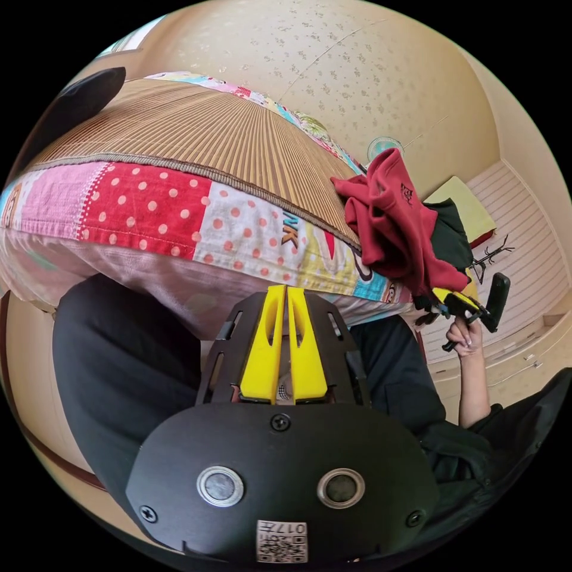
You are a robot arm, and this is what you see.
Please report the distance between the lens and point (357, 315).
44.0 centimeters
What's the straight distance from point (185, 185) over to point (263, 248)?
11.3 centimeters
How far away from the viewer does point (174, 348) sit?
19.2 centimeters
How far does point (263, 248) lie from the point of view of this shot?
19.3 centimeters
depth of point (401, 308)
50.6 centimeters
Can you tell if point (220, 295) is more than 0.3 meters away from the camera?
Nope
